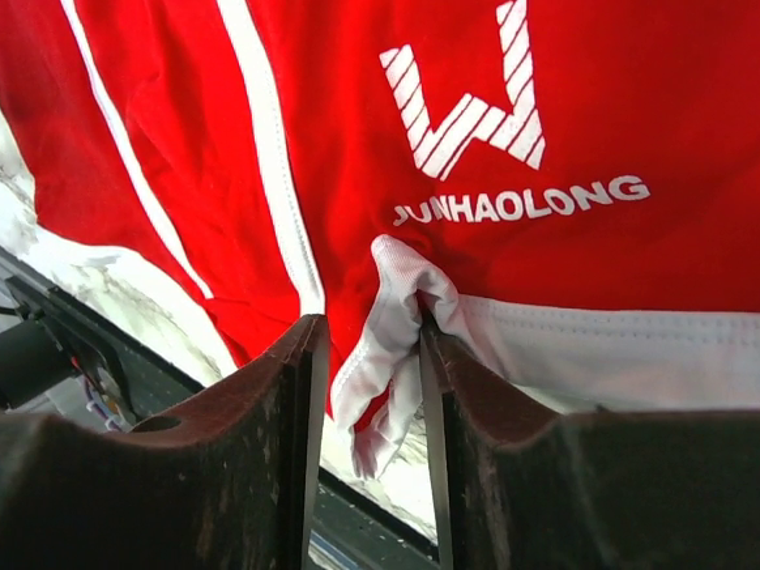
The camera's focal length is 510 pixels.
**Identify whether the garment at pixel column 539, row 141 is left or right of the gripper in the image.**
Right.

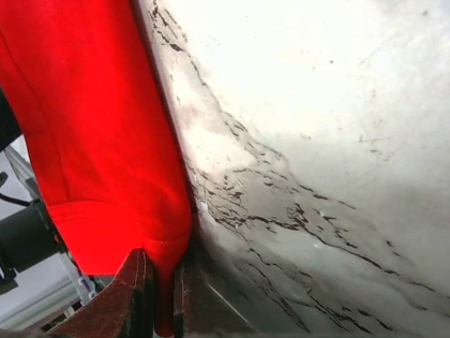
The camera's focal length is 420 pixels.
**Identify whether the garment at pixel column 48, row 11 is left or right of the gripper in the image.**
Left.

